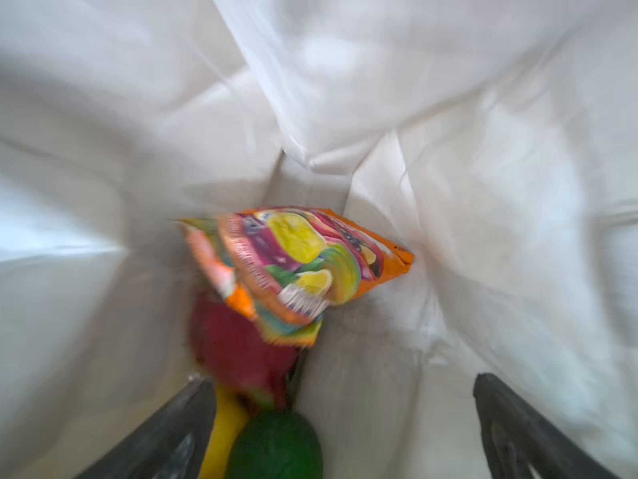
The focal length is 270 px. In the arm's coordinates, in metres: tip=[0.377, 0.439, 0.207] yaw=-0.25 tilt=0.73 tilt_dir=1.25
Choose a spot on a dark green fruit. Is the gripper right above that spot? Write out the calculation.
Dark green fruit: at (278, 443)
Where the gripper would land: (331, 344)
Error right in the image ≈ -0.037 m
Error up in the image ≈ -0.056 m
Image right, in the arm's axes = (cos(yaw), sin(yaw)) = (cos(-0.25), sin(-0.25)) = (0.969, -0.247)
Image up, in the arm's axes = (-sin(yaw), cos(yaw)) = (0.247, 0.969)
Move = error right · image right + error up · image up = -0.037 · (0.969, -0.247) + (-0.056) · (0.247, 0.969) = (-0.050, -0.045) m
Goal = tip + move = (0.377, 0.439) + (-0.050, -0.045) = (0.327, 0.394) m
Distance to move = √((-0.050)² + (-0.045)²) = 0.067 m
Lined up (within 0.02 m)? 0.067 ≥ 0.02, so no
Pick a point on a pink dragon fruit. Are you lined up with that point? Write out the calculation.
Pink dragon fruit: at (240, 347)
Where the gripper would land: (331, 344)
Error right in the image ≈ -0.065 m
Error up in the image ≈ 0.003 m
Image right, in the arm's axes = (cos(yaw), sin(yaw)) = (cos(-0.25), sin(-0.25)) = (0.969, -0.247)
Image up, in the arm's axes = (-sin(yaw), cos(yaw)) = (0.247, 0.969)
Move = error right · image right + error up · image up = -0.065 · (0.969, -0.247) + 0.003 · (0.247, 0.969) = (-0.062, 0.019) m
Goal = tip + move = (0.377, 0.439) + (-0.062, 0.019) = (0.315, 0.458) m
Distance to move = √((-0.062)² + 0.019²) = 0.065 m
Lined up (within 0.02 m)? 0.065 ≥ 0.02, so no
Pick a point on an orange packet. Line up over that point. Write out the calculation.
Orange packet: at (306, 266)
Where the gripper would land: (331, 344)
Error right in the image ≈ -0.018 m
Error up in the image ≈ 0.051 m
Image right, in the arm's axes = (cos(yaw), sin(yaw)) = (cos(-0.25), sin(-0.25)) = (0.969, -0.247)
Image up, in the arm's axes = (-sin(yaw), cos(yaw)) = (0.247, 0.969)
Move = error right · image right + error up · image up = -0.018 · (0.969, -0.247) + 0.051 · (0.247, 0.969) = (-0.005, 0.054) m
Goal = tip + move = (0.377, 0.439) + (-0.005, 0.054) = (0.372, 0.493) m
Distance to move = √((-0.005)² + 0.054²) = 0.054 m
Lined up before moving (within 0.02 m)? 0.054 ≥ 0.02, so no
